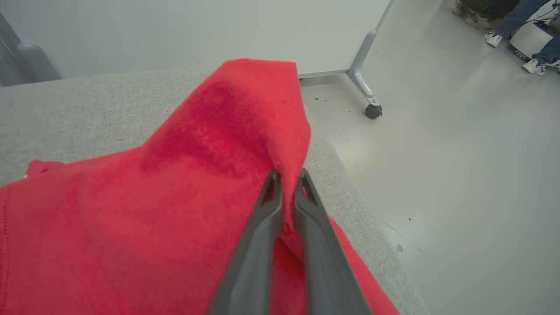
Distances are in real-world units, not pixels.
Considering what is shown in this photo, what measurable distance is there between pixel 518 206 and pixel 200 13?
113.7 cm

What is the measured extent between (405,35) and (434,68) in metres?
0.33

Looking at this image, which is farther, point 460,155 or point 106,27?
point 460,155

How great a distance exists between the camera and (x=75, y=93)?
198 millimetres

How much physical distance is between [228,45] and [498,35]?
6.712ft

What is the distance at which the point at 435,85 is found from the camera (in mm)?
1035

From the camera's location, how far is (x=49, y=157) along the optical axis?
0.16m

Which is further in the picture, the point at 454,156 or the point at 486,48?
the point at 486,48

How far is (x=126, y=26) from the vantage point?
0.42 meters

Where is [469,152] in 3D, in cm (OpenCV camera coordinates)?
(73.6, -1.9, 81.0)

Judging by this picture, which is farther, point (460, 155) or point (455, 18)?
point (455, 18)

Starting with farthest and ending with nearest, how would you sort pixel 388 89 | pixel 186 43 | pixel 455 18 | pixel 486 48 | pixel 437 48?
pixel 455 18, pixel 486 48, pixel 437 48, pixel 388 89, pixel 186 43

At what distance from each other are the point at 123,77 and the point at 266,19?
42.1 cm

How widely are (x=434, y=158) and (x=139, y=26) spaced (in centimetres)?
94.3

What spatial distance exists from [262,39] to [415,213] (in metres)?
0.65

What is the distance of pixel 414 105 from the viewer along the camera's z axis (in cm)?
91.0

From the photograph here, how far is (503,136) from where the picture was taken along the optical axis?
901mm

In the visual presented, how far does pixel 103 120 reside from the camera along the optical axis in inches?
7.49

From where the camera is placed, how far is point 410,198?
0.64 m

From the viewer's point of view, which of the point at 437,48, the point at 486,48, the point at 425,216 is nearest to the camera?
the point at 425,216

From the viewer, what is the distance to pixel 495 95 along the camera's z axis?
1.09 m

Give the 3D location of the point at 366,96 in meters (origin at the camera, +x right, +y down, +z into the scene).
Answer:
(0.330, -0.229, 0.811)

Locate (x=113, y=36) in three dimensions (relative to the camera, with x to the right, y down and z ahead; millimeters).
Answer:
(-339, -249, 425)
